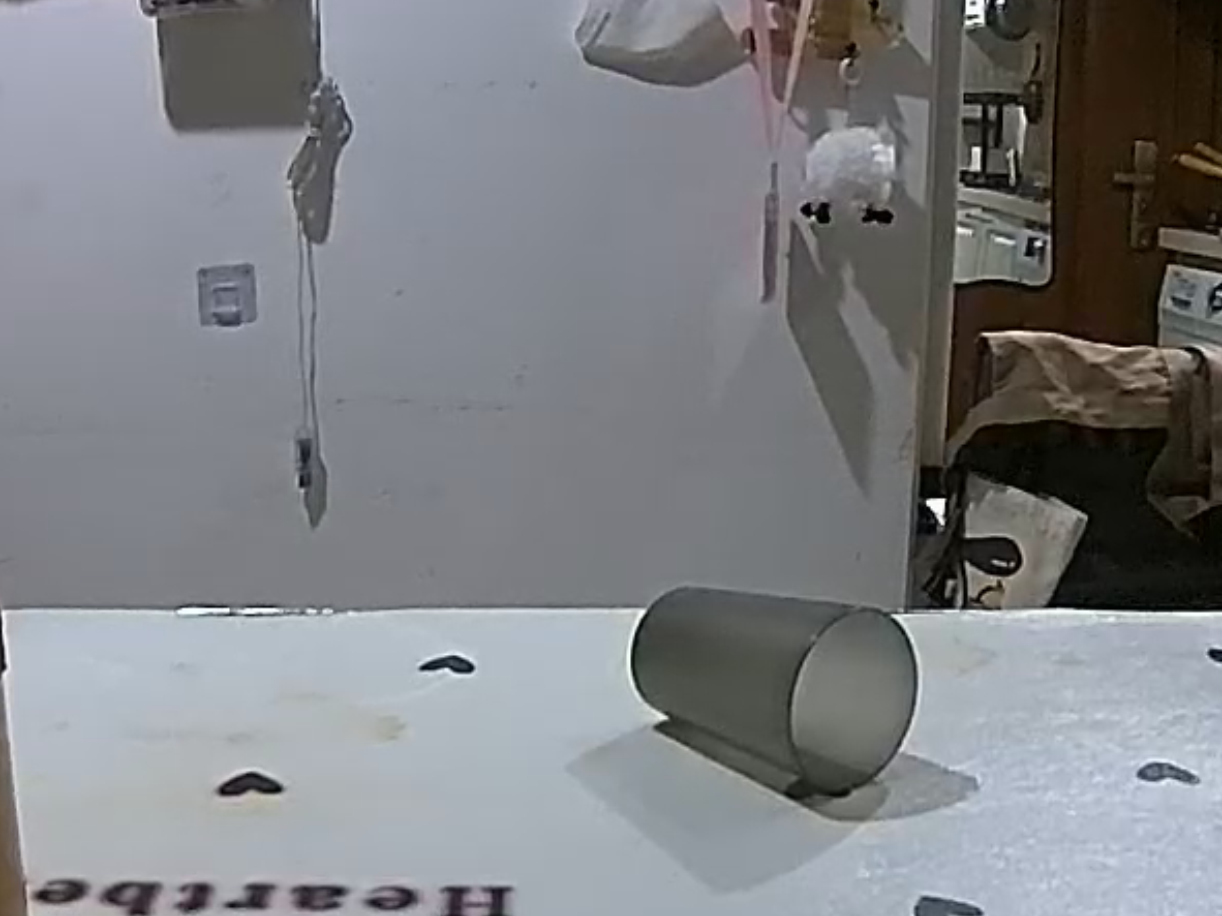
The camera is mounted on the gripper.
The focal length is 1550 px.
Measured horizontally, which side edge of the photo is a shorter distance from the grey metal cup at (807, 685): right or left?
right
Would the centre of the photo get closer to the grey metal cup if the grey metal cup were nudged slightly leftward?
yes
